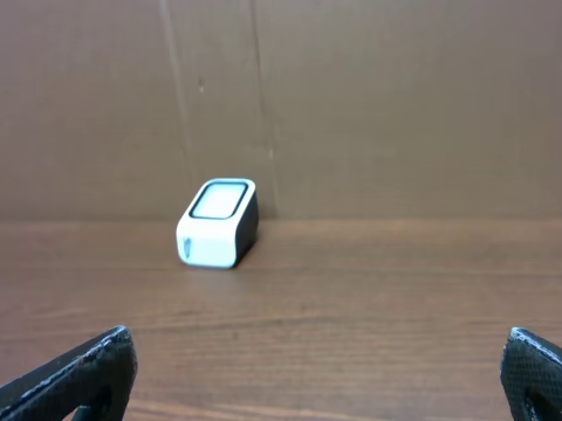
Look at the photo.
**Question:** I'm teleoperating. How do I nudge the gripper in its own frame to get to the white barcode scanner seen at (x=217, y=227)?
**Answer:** 0.135 m to the left, 0.163 m down, 0.379 m forward

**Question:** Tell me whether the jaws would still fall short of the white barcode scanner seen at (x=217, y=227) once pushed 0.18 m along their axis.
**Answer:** yep

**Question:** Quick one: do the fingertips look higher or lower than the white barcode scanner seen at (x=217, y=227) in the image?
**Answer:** lower

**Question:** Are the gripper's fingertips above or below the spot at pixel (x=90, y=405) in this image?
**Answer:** above

